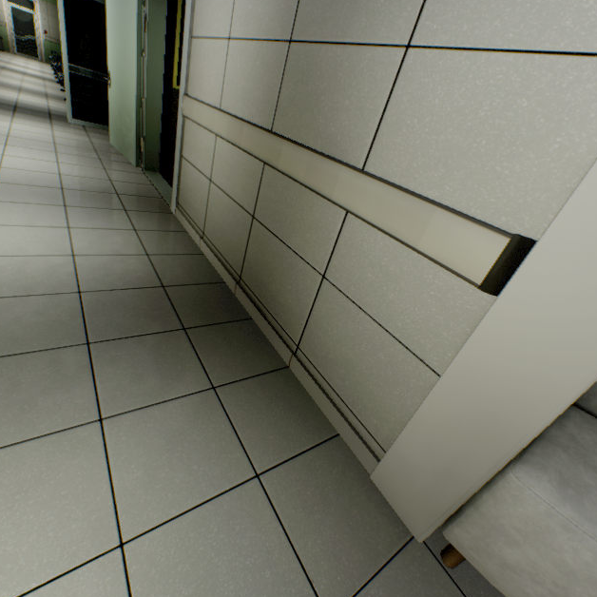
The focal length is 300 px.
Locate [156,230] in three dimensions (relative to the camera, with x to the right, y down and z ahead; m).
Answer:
(-1.39, -0.67, 2.97)

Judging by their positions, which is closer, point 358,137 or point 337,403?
point 358,137

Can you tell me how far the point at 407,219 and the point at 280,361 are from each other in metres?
1.17

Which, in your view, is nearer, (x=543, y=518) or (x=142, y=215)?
(x=543, y=518)

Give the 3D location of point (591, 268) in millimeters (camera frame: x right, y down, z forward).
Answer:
(728, -75, 756)

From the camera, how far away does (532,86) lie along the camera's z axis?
2.74 ft

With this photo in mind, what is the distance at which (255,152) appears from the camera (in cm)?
190

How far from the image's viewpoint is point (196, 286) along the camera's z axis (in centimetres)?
235

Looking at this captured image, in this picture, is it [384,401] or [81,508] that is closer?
[81,508]

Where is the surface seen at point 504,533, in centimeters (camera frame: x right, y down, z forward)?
(66, 75, 98)

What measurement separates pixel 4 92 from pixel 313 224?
29.6ft

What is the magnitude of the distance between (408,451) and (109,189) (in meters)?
3.97

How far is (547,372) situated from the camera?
2.78 ft

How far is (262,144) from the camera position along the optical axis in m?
1.82

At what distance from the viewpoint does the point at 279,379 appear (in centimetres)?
178

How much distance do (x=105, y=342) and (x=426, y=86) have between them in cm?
189

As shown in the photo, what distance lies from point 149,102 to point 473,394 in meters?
4.96

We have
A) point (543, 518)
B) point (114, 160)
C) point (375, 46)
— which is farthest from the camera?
point (114, 160)

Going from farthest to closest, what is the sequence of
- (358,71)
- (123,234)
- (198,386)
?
(123,234)
(198,386)
(358,71)

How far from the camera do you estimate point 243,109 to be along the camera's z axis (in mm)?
2064

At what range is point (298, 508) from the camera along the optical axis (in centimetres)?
122

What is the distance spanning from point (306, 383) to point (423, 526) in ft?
2.69

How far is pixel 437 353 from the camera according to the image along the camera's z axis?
1.13 m
